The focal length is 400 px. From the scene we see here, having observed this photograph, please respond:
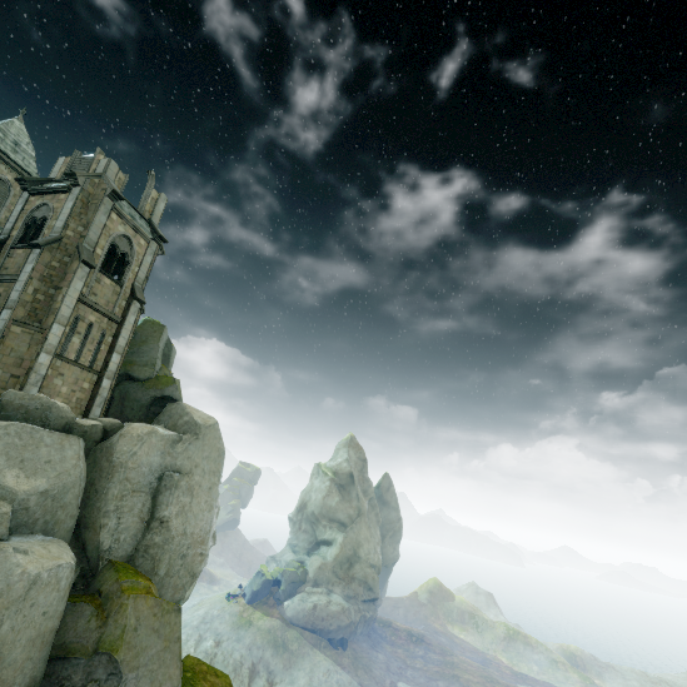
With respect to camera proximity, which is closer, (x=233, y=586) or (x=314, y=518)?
(x=314, y=518)

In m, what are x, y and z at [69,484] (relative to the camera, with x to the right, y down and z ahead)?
(-12.23, 6.35, 16.96)

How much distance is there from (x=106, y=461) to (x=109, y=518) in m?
2.74

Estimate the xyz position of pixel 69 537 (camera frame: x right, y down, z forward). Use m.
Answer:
(-12.49, 8.89, 17.20)

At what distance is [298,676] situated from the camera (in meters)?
44.3

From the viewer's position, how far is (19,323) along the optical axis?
773 inches

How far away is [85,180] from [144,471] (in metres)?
17.0

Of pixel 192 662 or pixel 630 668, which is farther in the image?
pixel 630 668

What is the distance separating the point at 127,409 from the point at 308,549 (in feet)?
156

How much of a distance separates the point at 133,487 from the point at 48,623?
6.57 m

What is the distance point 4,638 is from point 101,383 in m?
13.7

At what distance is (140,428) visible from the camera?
68.6 feet

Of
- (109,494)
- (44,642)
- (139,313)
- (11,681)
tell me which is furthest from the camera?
(139,313)

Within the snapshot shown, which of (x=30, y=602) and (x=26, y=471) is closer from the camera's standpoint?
(x=30, y=602)

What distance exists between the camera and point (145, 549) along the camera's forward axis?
19561mm

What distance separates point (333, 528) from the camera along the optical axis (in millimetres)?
62488

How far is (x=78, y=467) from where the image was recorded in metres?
17.4

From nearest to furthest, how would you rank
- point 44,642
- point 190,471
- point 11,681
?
point 11,681
point 44,642
point 190,471

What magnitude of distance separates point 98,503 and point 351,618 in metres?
45.2

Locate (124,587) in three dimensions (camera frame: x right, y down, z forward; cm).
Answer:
(-971, 1086, 1674)

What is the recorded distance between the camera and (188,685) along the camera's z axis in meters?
17.6

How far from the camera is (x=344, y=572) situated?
188 ft

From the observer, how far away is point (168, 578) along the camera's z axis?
20076 mm
